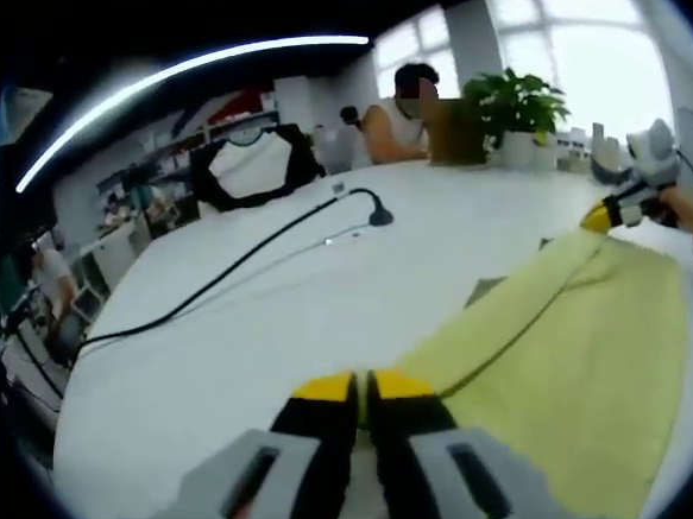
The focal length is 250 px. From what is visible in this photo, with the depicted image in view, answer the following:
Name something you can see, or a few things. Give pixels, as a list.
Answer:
- soft yellow-green garment (572,348)

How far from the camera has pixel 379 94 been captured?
349.6cm

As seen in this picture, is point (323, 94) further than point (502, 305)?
Yes

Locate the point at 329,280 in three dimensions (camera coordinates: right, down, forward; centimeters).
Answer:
(-1.7, 2.1, 24.9)

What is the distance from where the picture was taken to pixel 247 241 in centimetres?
41.0

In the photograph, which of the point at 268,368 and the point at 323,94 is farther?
the point at 323,94

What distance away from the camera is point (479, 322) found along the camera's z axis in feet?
0.435

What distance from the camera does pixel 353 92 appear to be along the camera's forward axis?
405.1 centimetres

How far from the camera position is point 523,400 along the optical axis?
84 millimetres

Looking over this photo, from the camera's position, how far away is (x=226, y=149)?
0.798 meters

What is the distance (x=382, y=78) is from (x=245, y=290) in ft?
14.115

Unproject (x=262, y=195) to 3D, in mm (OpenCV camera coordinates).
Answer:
(-272, -204, 745)

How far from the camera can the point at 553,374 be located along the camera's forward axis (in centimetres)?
9.1

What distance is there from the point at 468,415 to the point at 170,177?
17.229 ft

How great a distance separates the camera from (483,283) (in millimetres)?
183

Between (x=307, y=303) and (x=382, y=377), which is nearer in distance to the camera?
(x=382, y=377)

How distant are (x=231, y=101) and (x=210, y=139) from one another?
35.16 inches

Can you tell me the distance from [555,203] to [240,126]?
4.953m
